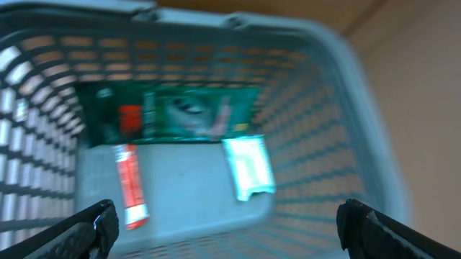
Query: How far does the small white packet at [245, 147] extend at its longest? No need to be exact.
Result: I'd guess 4 in.
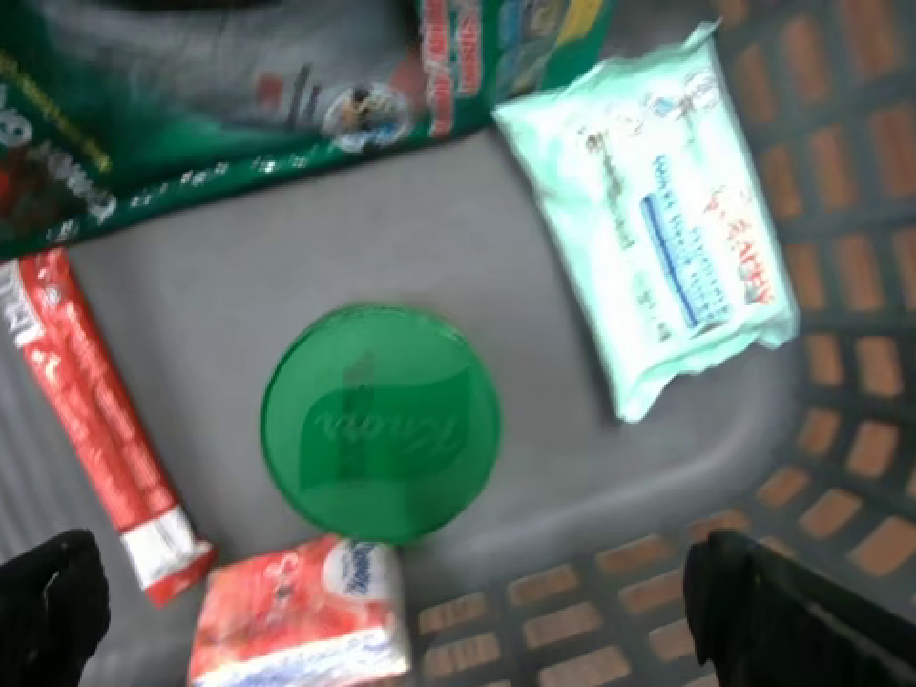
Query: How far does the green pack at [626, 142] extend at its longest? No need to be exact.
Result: I'd guess 5 in.
